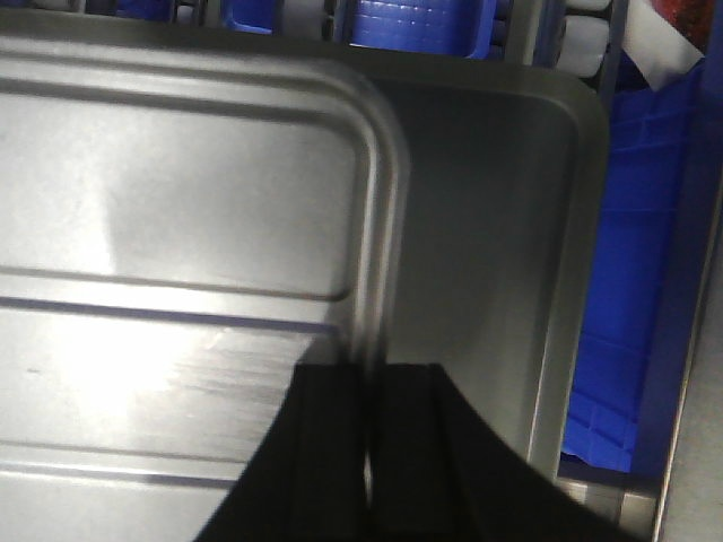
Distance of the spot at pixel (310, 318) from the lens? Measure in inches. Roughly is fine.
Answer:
5
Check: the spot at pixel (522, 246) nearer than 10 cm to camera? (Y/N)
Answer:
N
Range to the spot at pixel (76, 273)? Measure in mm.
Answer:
127
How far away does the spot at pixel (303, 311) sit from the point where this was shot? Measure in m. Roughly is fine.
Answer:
0.13
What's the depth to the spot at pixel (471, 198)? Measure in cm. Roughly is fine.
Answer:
26
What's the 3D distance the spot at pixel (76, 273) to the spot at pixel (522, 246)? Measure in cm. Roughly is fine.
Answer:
19
